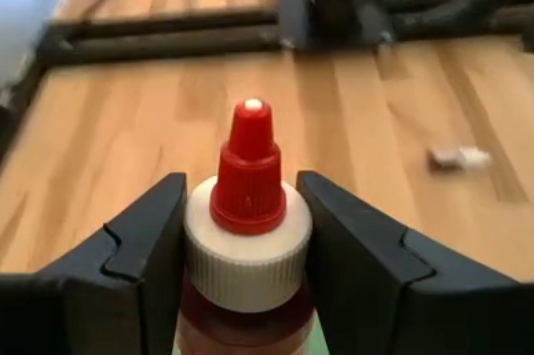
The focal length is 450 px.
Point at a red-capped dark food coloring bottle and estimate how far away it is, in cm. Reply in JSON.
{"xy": [247, 300], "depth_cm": 8.6}
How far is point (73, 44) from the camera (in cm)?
59.4
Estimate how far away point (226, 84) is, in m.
0.511
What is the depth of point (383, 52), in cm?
50.6
